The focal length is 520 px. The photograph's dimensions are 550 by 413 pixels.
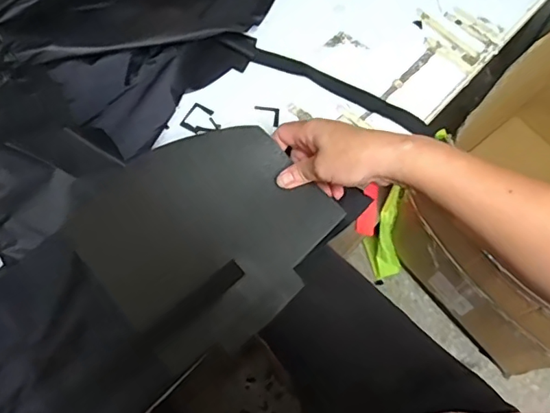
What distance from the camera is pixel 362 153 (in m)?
0.443

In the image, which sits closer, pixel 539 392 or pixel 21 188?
pixel 21 188

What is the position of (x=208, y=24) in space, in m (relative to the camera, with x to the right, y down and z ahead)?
(-0.072, -0.197, 0.568)

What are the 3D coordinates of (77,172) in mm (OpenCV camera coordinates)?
(-197, -34, 524)

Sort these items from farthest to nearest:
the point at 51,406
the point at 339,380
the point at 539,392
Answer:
the point at 539,392 → the point at 339,380 → the point at 51,406

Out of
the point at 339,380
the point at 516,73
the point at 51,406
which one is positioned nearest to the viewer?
the point at 51,406

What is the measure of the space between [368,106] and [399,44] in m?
0.096

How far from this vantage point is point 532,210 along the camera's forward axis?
0.397m

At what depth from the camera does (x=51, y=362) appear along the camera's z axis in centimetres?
48.9

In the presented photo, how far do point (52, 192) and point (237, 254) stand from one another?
0.624 feet

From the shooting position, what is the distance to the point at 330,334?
2.005 feet

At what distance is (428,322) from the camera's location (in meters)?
1.247

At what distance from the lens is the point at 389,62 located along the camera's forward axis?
607 mm

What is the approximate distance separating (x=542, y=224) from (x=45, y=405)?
0.448 m

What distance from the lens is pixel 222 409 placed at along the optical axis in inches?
45.03

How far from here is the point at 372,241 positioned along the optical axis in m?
1.227

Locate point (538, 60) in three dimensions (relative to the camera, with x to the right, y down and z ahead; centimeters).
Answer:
(62.5, -34.7, 124.2)

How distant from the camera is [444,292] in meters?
1.113

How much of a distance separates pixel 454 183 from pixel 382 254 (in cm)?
83.8

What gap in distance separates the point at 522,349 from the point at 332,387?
0.582 m

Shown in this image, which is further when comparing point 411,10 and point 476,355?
point 476,355

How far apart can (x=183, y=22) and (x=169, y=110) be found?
9.4 centimetres

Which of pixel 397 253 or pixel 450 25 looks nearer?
pixel 450 25
